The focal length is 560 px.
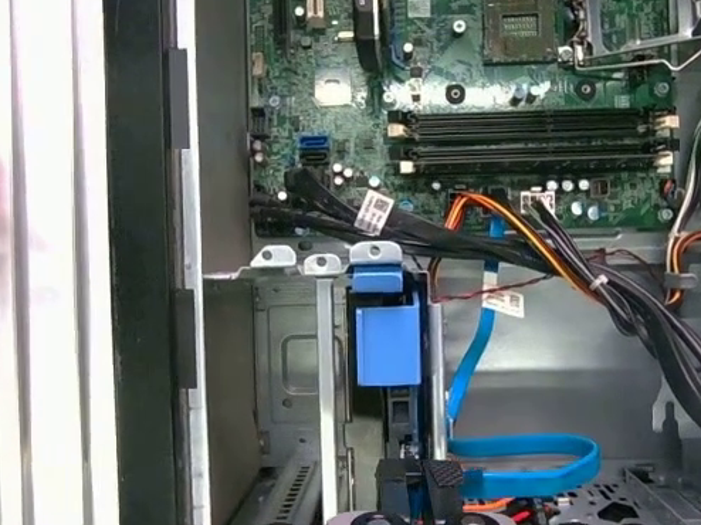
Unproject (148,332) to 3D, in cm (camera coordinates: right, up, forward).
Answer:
(-6.3, -2.2, 17.9)

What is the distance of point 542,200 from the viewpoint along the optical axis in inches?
11.71

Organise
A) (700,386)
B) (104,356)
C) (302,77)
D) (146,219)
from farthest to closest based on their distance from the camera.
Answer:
(104,356), (302,77), (700,386), (146,219)

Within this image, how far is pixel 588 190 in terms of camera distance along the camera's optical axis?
319 mm

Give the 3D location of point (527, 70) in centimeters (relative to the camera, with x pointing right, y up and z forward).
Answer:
(10.4, 11.3, 32.6)

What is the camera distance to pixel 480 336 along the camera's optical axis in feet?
0.906

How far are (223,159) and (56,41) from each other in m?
0.182

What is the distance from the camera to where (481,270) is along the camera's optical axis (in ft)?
0.970

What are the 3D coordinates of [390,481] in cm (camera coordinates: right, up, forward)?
(1.1, -5.8, 14.8)

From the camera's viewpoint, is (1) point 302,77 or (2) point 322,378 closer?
(2) point 322,378

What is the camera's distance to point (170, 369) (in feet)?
0.589

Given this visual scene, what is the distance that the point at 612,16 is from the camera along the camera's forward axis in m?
0.321

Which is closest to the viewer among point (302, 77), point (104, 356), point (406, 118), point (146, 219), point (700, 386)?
point (146, 219)

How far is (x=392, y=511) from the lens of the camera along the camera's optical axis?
0.133 m

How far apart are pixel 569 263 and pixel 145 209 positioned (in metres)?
0.195

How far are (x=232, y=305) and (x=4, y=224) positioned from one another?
7.19 inches

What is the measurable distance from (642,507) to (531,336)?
11.0cm

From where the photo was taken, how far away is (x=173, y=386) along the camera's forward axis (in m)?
0.181

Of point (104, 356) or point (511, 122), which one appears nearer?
point (511, 122)

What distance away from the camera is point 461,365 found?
280 millimetres

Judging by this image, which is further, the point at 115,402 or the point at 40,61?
the point at 40,61

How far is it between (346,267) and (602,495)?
0.229m

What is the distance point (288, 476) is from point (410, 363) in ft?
0.540
